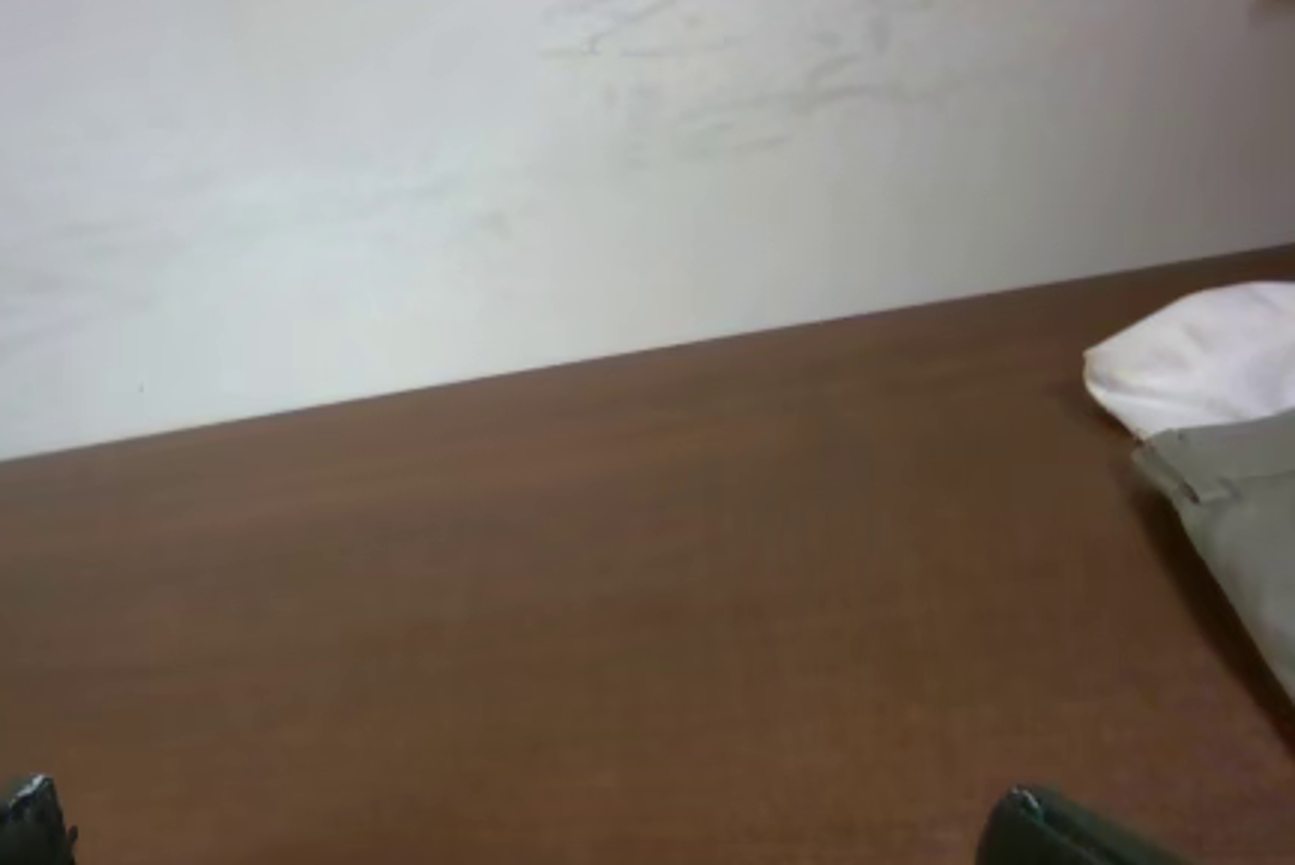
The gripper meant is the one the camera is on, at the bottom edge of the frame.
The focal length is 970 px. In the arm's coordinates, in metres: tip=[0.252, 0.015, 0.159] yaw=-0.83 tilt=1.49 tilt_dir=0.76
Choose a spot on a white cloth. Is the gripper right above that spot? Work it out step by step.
White cloth: pixel (1260, 345)
Going straight down, the gripper lands: below the image
Error right in the image: about 0.281 m
Error up in the image: about 0.313 m
Image right, in the arm's axes = (cos(yaw), sin(yaw)) = (cos(-0.83), sin(-0.83)) = (0.675, -0.738)
Image up, in the arm's axes = (-sin(yaw), cos(yaw)) = (0.738, 0.675)
Move = error right * image right + error up * image up = 0.281 * (0.675, -0.738) + 0.313 * (0.738, 0.675) = (0.421, 0.004) m
New position = tip + move = (0.252, 0.015) + (0.421, 0.004) = (0.673, 0.019) m
Length of the move = sqrt(0.421^2 + 0.004^2) = 0.421 m
Lined up (within 0.02 m)? 0.421 >= 0.02, so no
